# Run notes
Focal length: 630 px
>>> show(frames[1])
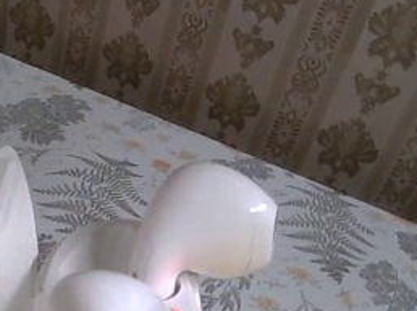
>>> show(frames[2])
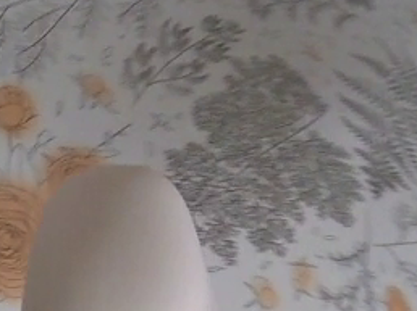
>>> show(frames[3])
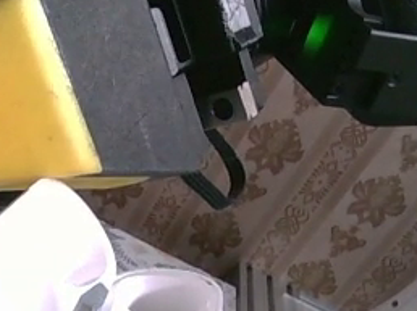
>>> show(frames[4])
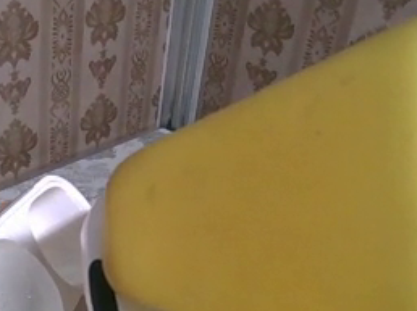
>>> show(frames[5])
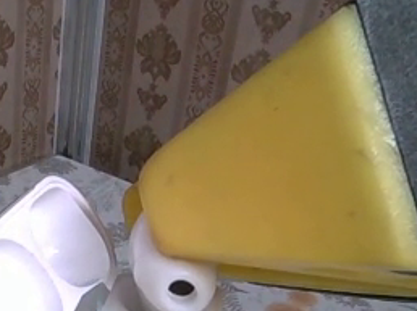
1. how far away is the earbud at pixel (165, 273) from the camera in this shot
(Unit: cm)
9.5
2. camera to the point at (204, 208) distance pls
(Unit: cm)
9.3
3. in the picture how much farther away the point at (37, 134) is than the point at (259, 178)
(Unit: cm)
79.4
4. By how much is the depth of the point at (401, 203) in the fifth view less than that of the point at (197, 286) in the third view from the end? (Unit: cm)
2.8
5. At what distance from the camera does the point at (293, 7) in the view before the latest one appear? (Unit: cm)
81.8
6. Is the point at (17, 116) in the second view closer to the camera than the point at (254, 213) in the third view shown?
yes
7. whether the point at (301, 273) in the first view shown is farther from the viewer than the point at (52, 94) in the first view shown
no
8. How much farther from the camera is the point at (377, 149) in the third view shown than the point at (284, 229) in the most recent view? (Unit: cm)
66.9
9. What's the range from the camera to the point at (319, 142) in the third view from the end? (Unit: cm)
75.5
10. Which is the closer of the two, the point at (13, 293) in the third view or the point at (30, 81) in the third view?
point at (13, 293) in the third view
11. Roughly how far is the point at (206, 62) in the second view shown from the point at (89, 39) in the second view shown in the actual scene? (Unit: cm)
7.0
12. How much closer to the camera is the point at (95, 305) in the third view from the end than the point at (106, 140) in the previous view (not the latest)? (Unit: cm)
77.6
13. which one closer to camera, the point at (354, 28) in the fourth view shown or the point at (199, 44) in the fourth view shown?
point at (354, 28) in the fourth view shown
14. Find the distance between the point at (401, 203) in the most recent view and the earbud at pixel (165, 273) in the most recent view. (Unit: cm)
3.5
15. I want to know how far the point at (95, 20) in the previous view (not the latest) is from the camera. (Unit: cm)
77.7
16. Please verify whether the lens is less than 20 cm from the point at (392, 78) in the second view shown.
no
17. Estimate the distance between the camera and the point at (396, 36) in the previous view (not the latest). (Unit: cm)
5.3
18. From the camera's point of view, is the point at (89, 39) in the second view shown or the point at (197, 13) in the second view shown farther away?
point at (197, 13) in the second view shown
